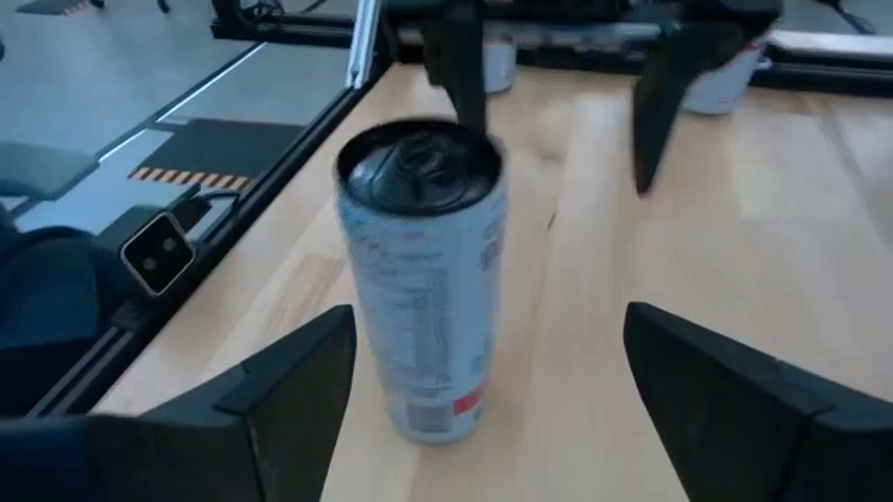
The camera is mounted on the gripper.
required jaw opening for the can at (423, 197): 5.2cm
